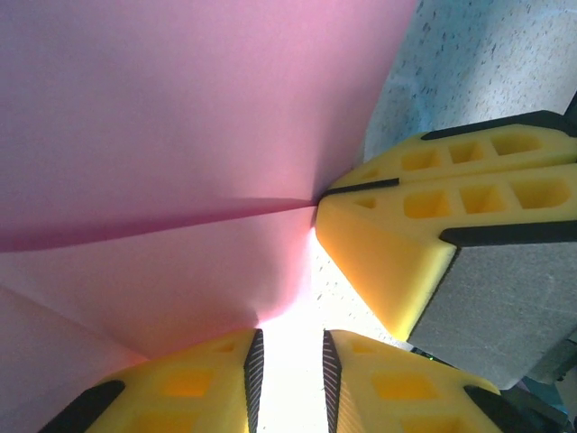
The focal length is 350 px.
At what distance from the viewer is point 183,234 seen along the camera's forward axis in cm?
7.0

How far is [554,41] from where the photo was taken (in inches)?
8.90

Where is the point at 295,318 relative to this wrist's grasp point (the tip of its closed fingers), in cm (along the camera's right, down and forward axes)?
(0.1, 0.3, 3.3)

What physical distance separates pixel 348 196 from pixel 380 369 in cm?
4.4

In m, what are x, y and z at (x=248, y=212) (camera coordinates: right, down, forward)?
(-0.009, -0.001, 0.081)

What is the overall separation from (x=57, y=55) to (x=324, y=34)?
5.1 centimetres

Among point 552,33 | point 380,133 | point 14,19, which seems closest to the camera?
point 14,19

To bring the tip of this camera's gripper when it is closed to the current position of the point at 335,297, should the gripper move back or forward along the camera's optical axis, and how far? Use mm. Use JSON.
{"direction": "forward", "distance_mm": 53}

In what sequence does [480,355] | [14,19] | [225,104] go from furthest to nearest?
[480,355] → [225,104] → [14,19]

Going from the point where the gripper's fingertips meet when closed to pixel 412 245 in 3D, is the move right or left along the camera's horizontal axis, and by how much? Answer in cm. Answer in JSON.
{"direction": "right", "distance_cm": 2.5}

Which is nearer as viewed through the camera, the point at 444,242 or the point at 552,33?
the point at 444,242

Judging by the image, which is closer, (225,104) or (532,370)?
(225,104)

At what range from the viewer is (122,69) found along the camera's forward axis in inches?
1.90

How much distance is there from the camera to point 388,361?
71mm

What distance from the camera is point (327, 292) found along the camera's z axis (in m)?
0.14

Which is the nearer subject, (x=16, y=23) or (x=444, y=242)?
(x=16, y=23)

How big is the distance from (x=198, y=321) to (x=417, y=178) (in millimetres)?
66

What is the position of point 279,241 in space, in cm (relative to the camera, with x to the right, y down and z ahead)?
(-0.3, 0.7, 9.6)

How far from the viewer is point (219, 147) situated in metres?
0.07

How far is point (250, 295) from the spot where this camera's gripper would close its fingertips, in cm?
1.8

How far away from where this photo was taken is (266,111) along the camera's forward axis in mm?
71

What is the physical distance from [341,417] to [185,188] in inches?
2.04

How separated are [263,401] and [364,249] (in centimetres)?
9.0

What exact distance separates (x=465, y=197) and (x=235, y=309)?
65 millimetres

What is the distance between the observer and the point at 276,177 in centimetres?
8.3

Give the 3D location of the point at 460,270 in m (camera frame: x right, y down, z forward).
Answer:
(0.035, 0.011, 0.071)

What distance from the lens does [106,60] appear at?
0.05 meters
